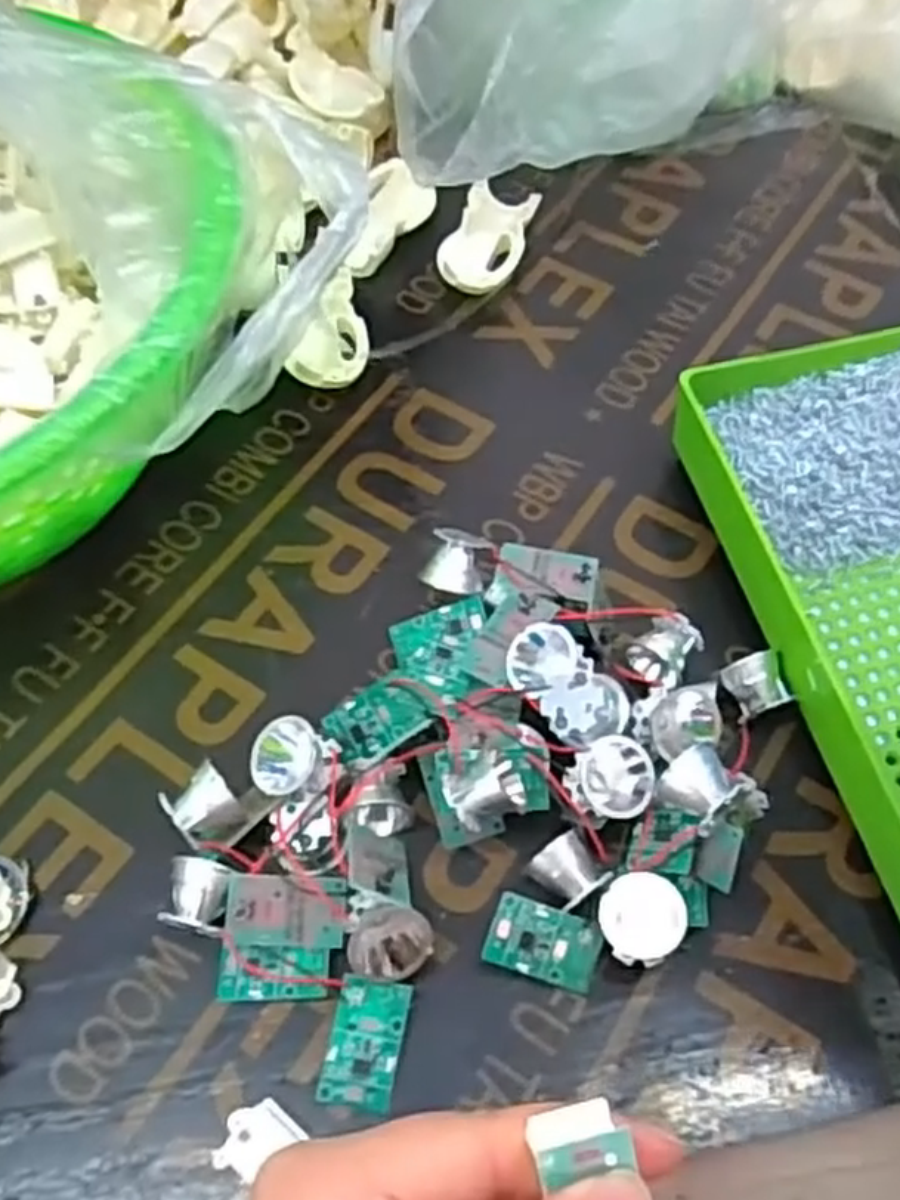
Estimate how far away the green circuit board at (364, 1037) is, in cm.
27.9
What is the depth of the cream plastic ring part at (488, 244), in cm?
44.4
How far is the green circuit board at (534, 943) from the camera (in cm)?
28.8
